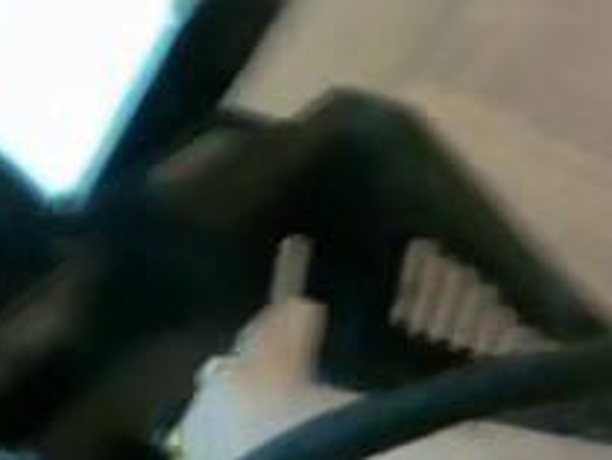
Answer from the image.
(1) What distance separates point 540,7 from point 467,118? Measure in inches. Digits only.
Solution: 4.1
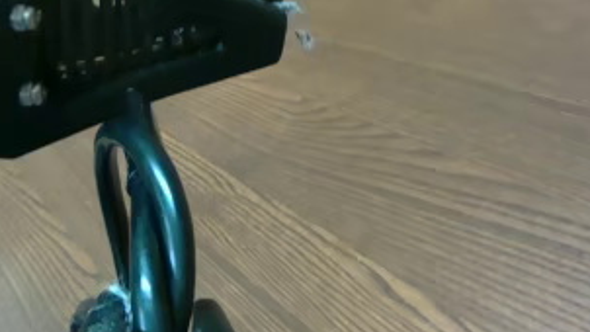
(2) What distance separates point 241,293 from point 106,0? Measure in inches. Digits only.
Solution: 17.0
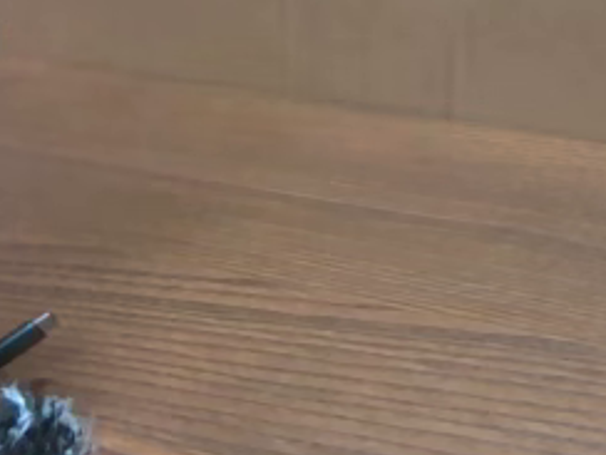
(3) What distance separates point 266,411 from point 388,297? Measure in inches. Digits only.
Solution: 3.9
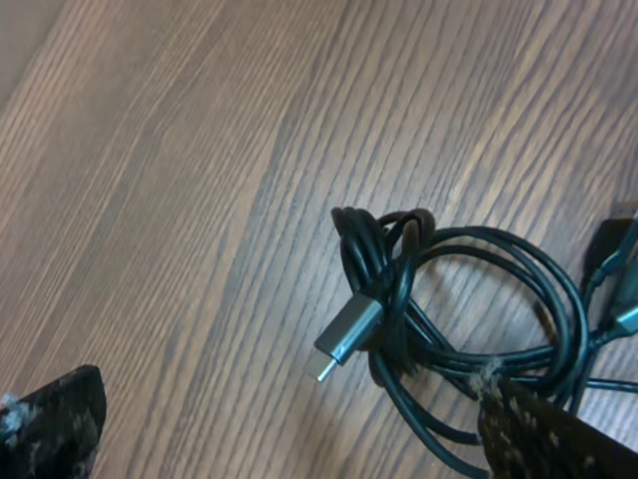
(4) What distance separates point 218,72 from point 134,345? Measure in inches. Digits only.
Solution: 7.8
